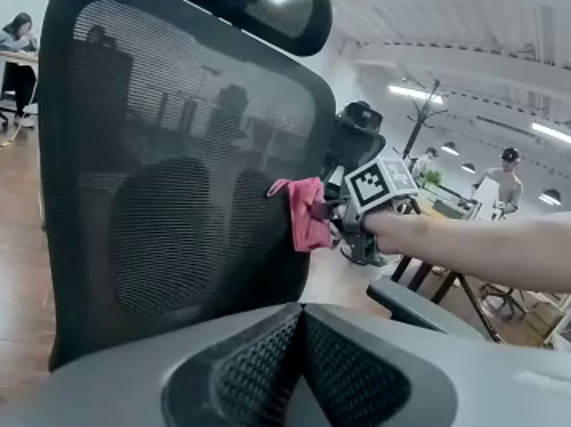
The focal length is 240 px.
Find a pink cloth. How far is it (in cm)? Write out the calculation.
Position in the image: (311, 235)
Edge pixels: (293, 181), (305, 252)
Span in pixels = √((305 − 293)² + (252 − 181)²) = 72 px
Real span ≈ 13.6 cm
Distance from the camera = focal length × real span / span in pixels = 240 × 13.6 / 72 = 45.3 cm
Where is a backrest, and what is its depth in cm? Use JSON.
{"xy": [171, 115], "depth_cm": 27.3}
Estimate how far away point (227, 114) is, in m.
0.332
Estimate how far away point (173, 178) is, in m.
0.282
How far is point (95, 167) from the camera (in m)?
0.211
